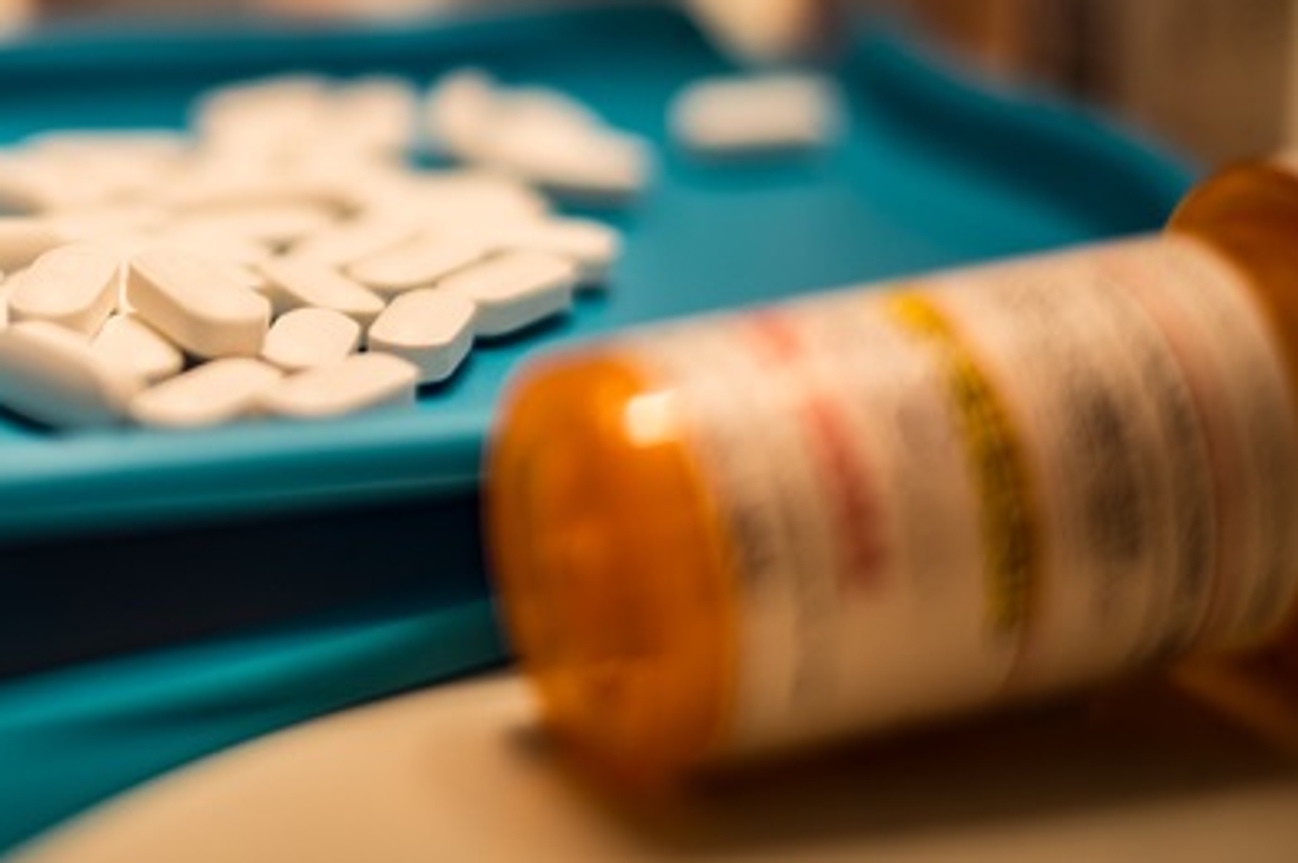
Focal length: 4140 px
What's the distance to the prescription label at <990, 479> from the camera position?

36.8 cm

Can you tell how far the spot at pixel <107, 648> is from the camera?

39.7 cm

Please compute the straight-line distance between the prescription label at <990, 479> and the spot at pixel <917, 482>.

0.7 cm

